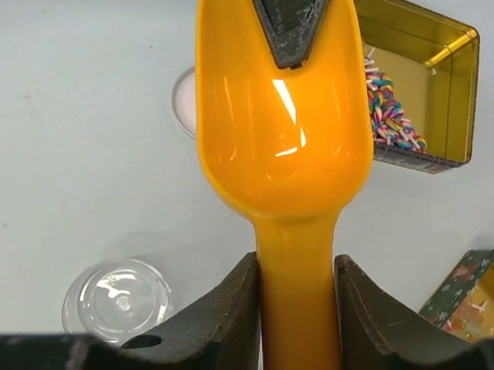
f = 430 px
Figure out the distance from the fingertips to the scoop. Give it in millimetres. 47
